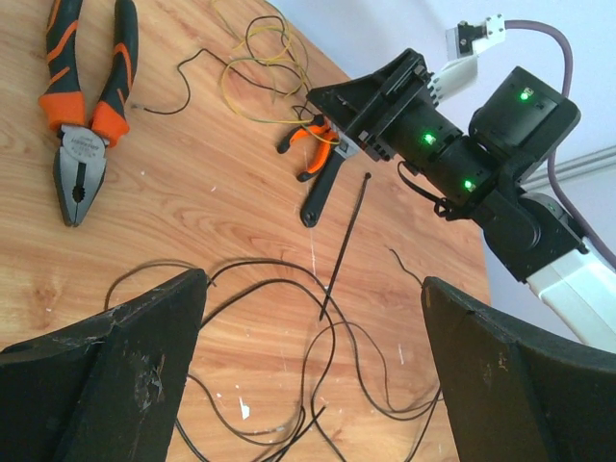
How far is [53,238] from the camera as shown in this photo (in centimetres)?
23.8

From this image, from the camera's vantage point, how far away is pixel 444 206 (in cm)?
37.5

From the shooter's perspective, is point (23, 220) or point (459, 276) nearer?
point (23, 220)

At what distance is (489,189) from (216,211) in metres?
0.249

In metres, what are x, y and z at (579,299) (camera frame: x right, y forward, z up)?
(0.218, 0.305, -0.054)

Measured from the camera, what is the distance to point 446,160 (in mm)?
351

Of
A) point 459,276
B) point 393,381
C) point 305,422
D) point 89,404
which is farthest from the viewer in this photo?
point 459,276

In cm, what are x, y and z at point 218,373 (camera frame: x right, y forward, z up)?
(-7.6, 29.7, -11.1)

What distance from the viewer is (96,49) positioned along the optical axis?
292mm

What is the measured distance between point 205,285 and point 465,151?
11.21 inches

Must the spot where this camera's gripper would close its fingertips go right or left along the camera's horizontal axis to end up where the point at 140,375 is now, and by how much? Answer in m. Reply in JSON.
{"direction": "left", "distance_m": 0.044}

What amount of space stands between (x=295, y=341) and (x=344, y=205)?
195mm

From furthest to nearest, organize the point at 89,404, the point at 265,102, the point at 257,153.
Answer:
the point at 265,102
the point at 257,153
the point at 89,404

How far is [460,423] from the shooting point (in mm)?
108

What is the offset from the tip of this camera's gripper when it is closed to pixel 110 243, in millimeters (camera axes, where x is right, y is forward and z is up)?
(-143, 114, 12)

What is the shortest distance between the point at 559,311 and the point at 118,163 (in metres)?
0.377

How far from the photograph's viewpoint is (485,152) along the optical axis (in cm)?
34.5

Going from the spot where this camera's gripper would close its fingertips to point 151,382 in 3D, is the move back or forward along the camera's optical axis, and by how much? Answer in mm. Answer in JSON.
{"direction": "back", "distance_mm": 47}

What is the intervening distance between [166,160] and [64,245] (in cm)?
10.7

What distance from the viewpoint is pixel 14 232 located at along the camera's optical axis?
0.734 ft

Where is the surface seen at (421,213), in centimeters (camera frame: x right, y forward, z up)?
(18.6, 65.4, 3.7)

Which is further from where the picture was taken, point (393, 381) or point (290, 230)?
point (393, 381)

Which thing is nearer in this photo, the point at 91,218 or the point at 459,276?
the point at 91,218

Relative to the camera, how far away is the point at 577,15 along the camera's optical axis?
1.688ft

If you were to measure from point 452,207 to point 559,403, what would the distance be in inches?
12.66

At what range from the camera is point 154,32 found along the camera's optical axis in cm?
33.9

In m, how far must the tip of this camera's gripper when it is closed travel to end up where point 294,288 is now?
0.237
